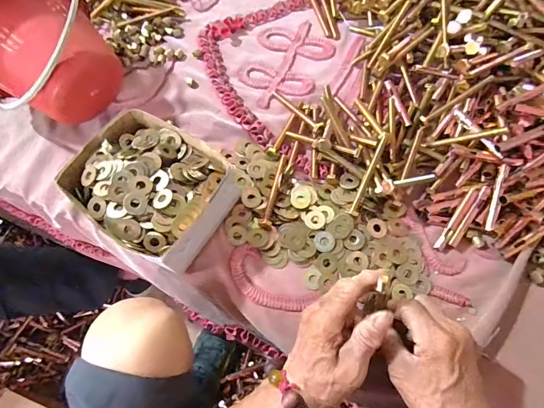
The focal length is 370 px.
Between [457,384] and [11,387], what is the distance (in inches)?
35.40

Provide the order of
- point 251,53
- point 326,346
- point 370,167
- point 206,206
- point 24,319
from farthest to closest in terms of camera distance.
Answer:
1. point 24,319
2. point 251,53
3. point 370,167
4. point 206,206
5. point 326,346

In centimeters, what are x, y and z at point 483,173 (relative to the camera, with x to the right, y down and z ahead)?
(26.4, -3.8, 45.7)

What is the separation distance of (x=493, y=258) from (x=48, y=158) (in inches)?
23.25

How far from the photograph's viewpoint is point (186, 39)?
0.608m

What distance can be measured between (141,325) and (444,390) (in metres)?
0.282

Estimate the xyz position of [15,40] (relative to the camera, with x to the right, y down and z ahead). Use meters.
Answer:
(-0.308, -0.196, 0.439)

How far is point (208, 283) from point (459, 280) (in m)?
0.294

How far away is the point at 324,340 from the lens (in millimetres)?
340

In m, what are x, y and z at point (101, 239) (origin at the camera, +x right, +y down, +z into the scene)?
(-0.223, 0.047, 0.479)

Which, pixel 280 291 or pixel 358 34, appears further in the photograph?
pixel 358 34

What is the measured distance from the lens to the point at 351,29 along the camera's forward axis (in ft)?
1.959

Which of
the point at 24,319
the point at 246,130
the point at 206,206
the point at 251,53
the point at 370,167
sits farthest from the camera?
the point at 24,319

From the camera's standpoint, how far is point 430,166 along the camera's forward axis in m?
0.485

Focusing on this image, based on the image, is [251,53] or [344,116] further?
[251,53]

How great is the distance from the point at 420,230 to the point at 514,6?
13.63 inches

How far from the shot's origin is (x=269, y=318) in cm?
42.2

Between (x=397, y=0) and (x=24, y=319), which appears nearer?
(x=397, y=0)

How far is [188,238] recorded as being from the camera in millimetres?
401

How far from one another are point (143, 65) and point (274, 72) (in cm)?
21.2

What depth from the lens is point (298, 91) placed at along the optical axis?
535 mm

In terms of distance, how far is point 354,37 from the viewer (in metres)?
0.589

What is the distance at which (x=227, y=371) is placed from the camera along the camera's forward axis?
0.759 metres
